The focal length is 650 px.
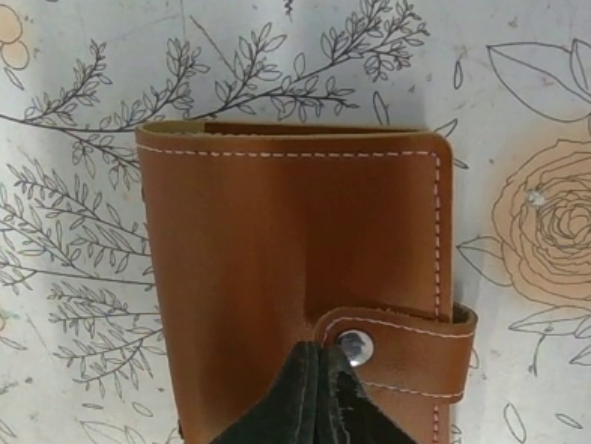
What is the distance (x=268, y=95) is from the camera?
0.160 metres

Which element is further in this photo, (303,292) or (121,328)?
(121,328)

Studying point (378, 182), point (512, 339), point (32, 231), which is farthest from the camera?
point (32, 231)

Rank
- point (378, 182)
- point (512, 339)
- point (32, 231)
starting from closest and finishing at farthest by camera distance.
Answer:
point (378, 182) < point (512, 339) < point (32, 231)

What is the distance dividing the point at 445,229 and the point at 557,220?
3.0 cm

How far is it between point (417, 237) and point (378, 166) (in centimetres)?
1.8

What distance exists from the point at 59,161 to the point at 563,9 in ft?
0.438

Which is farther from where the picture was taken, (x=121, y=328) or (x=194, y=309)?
(x=121, y=328)

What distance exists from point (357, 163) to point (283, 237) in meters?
0.024

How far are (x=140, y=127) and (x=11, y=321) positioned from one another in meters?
0.090

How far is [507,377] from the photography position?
163 mm

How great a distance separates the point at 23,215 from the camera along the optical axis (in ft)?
0.641

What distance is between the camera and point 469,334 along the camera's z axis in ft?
0.480

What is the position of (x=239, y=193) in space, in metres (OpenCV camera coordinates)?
(-0.012, -0.006, 0.145)

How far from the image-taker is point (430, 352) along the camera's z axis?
14.7 cm

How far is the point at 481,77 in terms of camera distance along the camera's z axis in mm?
143

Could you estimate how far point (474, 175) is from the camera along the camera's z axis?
151 mm

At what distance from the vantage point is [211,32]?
0.525ft

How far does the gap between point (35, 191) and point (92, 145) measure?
0.085ft

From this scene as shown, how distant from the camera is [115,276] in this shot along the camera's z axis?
0.192 metres

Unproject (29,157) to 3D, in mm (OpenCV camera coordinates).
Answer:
(-75, -18, 188)

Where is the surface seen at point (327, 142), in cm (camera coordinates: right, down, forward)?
(0.7, -1.6, 13.6)
